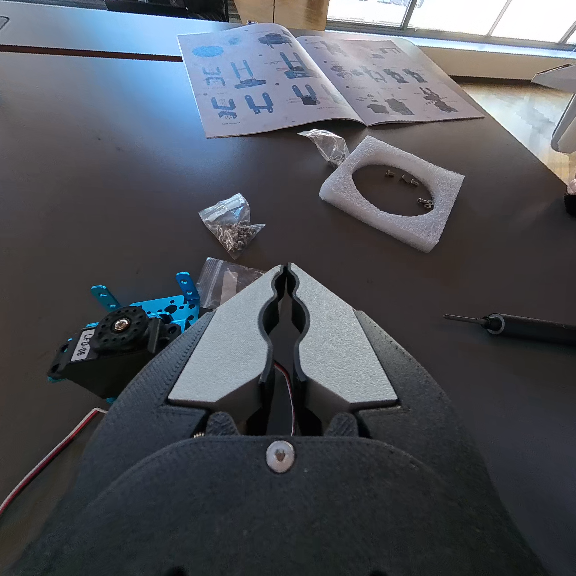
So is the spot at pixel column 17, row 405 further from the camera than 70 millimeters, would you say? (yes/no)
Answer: yes
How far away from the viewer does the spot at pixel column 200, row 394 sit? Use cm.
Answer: 6.6 centimeters from the camera.
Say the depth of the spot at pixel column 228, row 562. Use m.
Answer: 0.038 meters, roughly.
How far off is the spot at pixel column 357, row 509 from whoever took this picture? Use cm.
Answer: Approximately 4.3 centimeters.
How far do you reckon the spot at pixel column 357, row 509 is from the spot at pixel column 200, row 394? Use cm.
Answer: Close to 4.4 centimeters.
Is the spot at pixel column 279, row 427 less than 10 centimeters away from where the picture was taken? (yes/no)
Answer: no
